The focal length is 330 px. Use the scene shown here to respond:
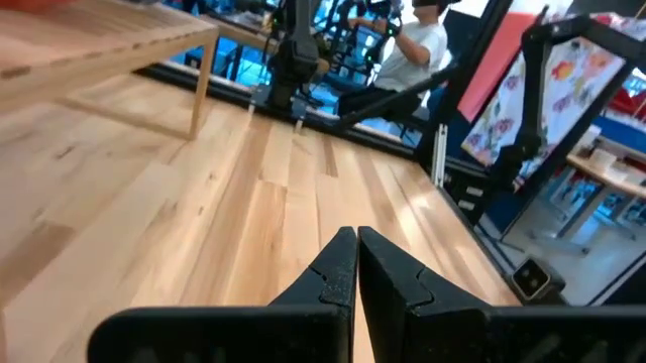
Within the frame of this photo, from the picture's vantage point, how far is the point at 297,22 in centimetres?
67.4

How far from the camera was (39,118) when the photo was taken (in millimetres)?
439

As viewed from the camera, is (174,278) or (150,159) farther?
(150,159)

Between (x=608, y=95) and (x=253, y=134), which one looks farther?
(x=608, y=95)

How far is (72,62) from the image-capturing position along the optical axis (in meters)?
0.161

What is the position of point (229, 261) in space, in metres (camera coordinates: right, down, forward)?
(-0.098, 0.078, 0.329)

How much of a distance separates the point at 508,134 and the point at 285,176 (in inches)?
119.56

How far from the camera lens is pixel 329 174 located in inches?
23.78

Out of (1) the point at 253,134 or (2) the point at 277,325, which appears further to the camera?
(1) the point at 253,134

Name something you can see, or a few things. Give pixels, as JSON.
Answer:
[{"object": "white shirt", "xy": [435, 42]}]

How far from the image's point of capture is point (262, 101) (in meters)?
0.760

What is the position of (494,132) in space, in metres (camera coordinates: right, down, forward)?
(1.643, -0.510, 3.183)

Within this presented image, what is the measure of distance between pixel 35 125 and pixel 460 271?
1.993 ft

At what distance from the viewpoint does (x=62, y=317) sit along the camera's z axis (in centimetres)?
22.6

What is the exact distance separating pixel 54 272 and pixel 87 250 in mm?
31

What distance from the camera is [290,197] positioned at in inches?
19.14

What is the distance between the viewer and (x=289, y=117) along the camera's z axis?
75.3 centimetres

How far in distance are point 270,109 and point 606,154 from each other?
3.463 m
